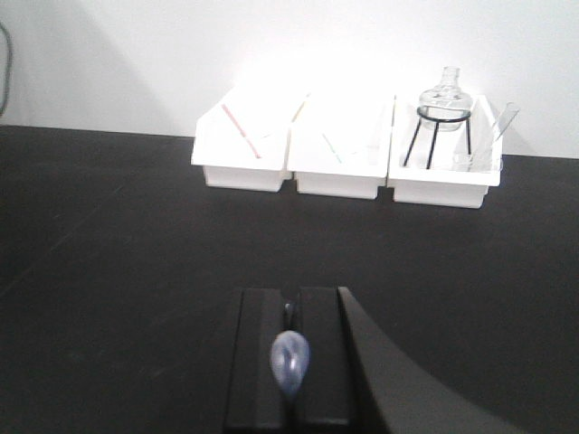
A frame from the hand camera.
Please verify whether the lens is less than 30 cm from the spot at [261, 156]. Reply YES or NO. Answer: NO
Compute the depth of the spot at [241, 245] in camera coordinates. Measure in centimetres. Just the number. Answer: 62.0
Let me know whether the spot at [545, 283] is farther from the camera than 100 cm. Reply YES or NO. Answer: NO
